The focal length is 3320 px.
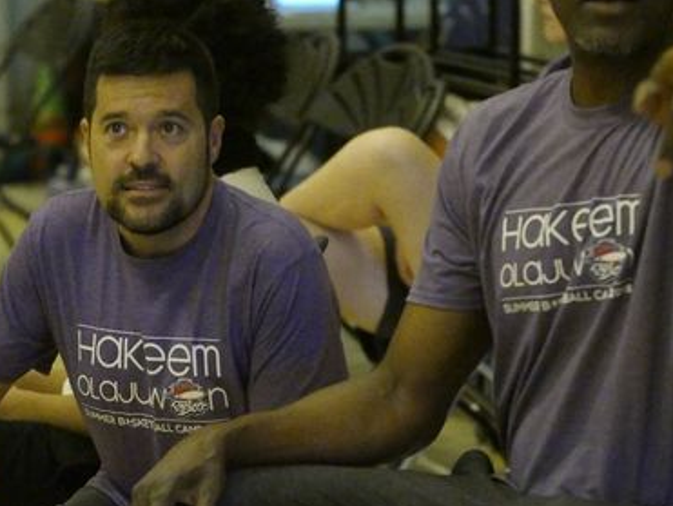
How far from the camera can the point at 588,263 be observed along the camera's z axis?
377 centimetres

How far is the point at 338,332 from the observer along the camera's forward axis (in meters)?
4.50

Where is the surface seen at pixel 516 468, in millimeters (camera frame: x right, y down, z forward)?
(213, 256, 3931)

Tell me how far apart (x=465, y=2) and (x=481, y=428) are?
109 inches

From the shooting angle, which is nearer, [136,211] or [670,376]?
[670,376]

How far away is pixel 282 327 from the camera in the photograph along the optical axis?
14.5 ft

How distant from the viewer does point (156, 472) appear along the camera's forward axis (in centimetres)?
386

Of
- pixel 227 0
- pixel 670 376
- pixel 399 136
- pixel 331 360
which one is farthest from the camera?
pixel 399 136

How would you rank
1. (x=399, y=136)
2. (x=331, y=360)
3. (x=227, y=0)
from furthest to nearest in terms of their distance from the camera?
(x=399, y=136)
(x=227, y=0)
(x=331, y=360)

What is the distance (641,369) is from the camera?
372 cm

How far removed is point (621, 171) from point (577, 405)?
27 cm

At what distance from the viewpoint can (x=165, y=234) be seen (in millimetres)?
4536

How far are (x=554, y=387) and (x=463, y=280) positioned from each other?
25 centimetres

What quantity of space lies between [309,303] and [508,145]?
21.8 inches

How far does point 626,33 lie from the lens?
151 inches

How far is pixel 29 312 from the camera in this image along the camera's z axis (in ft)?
15.3

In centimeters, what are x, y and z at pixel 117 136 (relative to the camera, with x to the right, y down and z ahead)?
(-30, -16, 451)

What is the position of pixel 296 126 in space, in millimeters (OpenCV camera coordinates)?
(-113, -361, 9439)

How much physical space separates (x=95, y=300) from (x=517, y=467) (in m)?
0.85

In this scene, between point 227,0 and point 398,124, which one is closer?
point 227,0

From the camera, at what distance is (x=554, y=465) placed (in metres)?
3.85

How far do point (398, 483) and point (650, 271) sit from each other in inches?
14.9

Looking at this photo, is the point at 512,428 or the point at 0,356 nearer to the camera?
the point at 512,428
